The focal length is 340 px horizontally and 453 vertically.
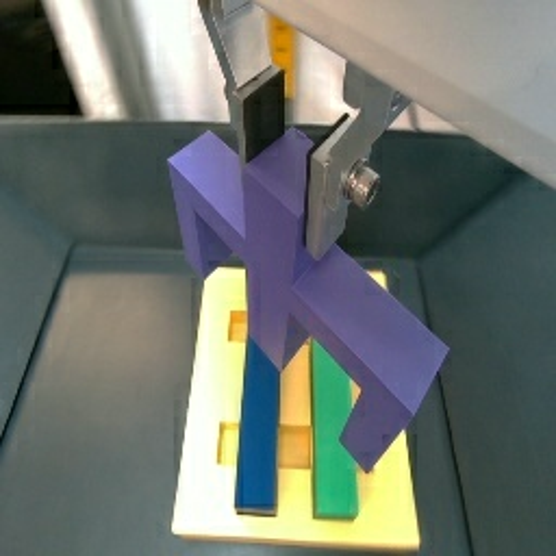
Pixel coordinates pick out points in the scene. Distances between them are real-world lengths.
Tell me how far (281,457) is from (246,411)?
66 mm

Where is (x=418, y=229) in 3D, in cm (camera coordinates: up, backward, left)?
(5.2, -48.4, -21.0)

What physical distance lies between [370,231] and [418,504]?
26.8 centimetres

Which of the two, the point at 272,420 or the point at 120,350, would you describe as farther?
the point at 120,350

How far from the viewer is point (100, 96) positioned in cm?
51.5

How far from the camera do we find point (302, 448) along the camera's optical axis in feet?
1.210

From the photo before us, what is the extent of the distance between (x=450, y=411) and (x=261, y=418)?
23.4 centimetres

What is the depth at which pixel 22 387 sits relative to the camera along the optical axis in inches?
16.94

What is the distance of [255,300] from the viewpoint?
0.194 m

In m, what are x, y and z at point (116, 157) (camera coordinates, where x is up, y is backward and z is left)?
(0.116, -0.434, 0.200)

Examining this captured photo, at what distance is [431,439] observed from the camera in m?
0.400

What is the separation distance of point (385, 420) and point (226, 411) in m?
0.243

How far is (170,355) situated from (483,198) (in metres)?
0.441

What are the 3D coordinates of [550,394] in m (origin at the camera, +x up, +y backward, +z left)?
(-0.087, -0.332, -0.276)

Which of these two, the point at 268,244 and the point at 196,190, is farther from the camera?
the point at 196,190

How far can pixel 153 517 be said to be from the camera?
36.7 cm

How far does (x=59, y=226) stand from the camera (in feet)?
1.665

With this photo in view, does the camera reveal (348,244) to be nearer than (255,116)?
No

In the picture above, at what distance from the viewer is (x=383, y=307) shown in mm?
158

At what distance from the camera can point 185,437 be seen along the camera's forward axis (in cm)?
35.2

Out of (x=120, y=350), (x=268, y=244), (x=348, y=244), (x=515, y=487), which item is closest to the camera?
(x=268, y=244)

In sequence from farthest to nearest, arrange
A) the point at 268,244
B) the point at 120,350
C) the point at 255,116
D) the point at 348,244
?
the point at 348,244
the point at 120,350
the point at 268,244
the point at 255,116

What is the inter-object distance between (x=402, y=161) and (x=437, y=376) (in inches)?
8.37
